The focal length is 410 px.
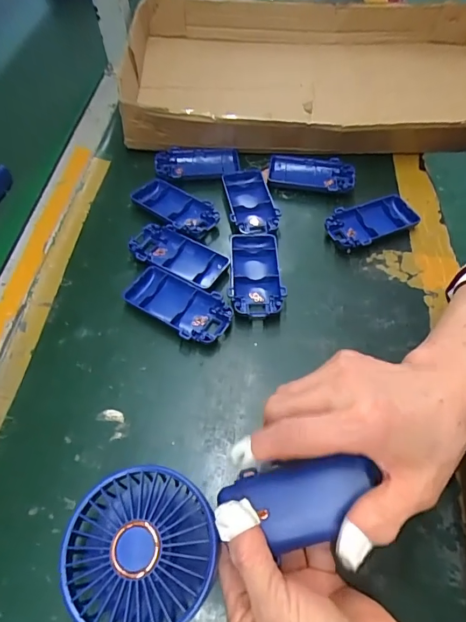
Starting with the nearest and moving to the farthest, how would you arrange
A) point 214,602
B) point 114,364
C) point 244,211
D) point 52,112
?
point 214,602
point 114,364
point 244,211
point 52,112

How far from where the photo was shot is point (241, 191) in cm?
45.8

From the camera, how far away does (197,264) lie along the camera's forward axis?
39.3cm

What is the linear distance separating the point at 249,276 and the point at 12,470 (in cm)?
24.6

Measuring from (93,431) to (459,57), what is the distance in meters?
0.78

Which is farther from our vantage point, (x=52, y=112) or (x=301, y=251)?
(x=52, y=112)

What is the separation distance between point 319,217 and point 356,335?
0.480ft

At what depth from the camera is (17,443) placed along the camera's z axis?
301 mm

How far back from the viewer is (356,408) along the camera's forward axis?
207 mm

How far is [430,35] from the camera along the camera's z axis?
0.66m

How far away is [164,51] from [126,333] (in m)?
0.54

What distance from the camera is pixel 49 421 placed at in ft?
1.02

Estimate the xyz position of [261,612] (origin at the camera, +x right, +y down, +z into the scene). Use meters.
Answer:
(0.013, 0.140, 0.191)

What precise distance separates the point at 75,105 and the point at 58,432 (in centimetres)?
60.6

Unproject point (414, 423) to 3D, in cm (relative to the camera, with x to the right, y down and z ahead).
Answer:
(9.3, 5.8, 21.1)

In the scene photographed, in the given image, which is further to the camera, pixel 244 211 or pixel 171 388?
pixel 244 211

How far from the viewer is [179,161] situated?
0.49 metres

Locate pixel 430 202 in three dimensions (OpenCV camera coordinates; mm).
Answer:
(219, -120, 456)

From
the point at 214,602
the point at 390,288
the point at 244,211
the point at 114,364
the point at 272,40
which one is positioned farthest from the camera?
the point at 272,40

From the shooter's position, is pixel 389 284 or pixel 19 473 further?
pixel 389 284

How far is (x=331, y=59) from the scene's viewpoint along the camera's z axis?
66.3cm

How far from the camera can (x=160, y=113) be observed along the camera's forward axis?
449 mm

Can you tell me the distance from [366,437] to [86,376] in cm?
22.5
